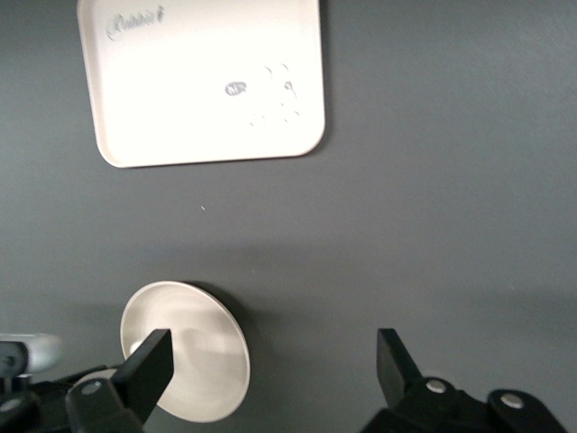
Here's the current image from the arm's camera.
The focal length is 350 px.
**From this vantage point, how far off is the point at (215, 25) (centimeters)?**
approx. 39 cm

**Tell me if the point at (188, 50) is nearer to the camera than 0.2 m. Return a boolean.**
false

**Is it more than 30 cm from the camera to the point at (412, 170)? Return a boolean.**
true

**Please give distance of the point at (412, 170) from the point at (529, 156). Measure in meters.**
approx. 0.10 m

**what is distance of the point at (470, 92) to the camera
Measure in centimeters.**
approx. 33 cm

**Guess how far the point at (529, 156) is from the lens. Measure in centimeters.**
approx. 32 cm

